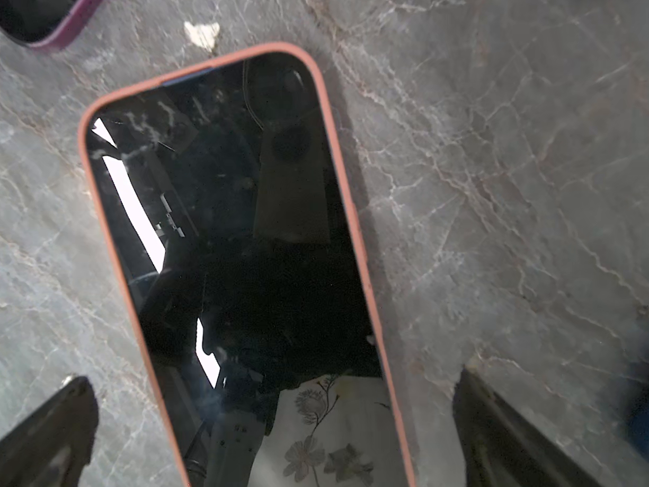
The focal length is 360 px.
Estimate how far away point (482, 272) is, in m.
0.117
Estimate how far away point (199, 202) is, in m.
0.108
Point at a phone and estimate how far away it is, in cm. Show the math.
Pixel: (214, 163)
Edge pixels: (135, 332), (368, 274)
Apparent span = sqrt((368 - 135)^2 + (332 - 274)^2) = 240 px
Actual span: about 7.4 cm
Depth = focal length * actual span / apparent span = 360 * 7.4 / 240 = 11.1 cm
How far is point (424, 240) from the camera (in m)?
0.117
